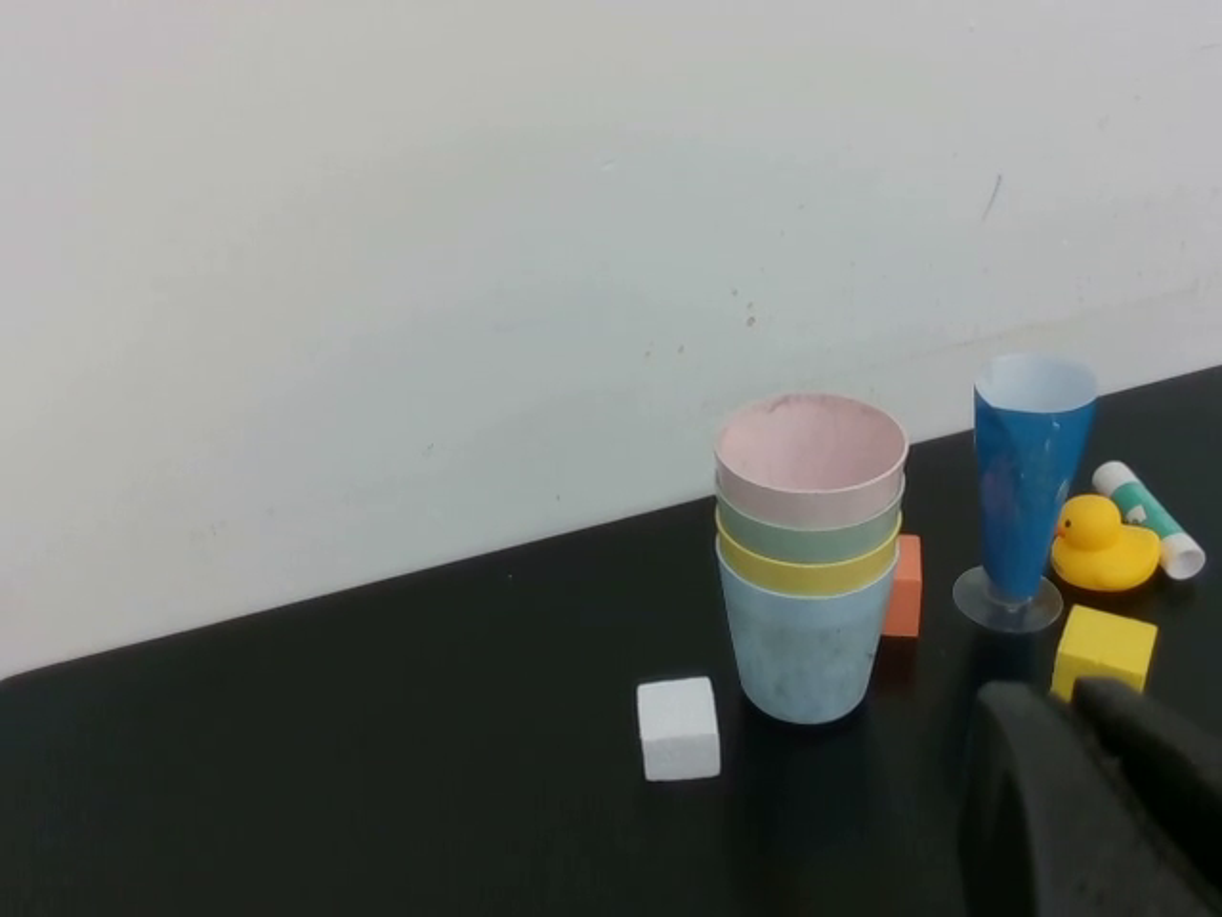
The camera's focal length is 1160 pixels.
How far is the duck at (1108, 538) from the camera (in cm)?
62.0
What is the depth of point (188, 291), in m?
0.55
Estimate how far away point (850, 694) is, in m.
0.54
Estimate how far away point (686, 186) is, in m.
0.60
